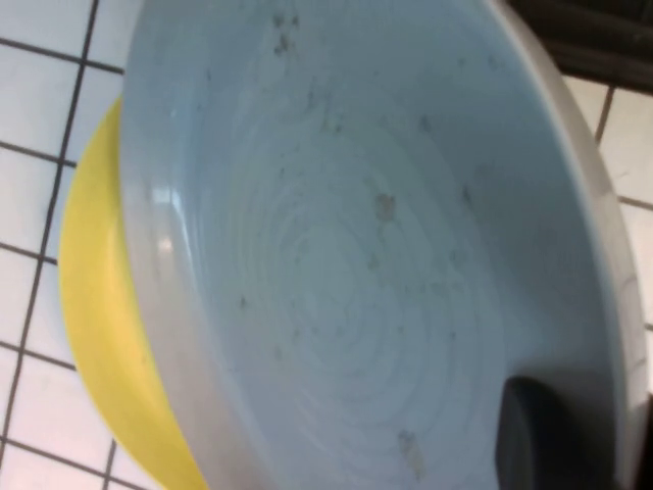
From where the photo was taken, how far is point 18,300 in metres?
0.331

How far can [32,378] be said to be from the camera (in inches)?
13.37

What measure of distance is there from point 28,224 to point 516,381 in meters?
0.282

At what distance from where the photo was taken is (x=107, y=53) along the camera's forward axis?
29.2 centimetres

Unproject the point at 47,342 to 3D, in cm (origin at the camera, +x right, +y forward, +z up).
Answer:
(-14.5, 33.4, -4.9)

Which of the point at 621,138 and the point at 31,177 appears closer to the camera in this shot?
the point at 621,138

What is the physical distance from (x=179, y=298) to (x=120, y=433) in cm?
12.2

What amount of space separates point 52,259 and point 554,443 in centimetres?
29.3

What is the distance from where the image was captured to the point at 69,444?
0.341 m

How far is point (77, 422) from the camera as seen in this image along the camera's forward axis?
33.9 centimetres

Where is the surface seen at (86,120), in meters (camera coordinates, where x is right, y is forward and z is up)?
(-0.112, 0.300, 0.063)

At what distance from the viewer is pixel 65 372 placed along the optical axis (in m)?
0.336

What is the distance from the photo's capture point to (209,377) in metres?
0.232

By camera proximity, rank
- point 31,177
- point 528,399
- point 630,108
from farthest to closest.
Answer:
1. point 31,177
2. point 630,108
3. point 528,399

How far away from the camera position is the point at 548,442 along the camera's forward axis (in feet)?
0.292

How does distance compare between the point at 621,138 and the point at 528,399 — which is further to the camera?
the point at 621,138

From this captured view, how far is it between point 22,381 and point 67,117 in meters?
0.147
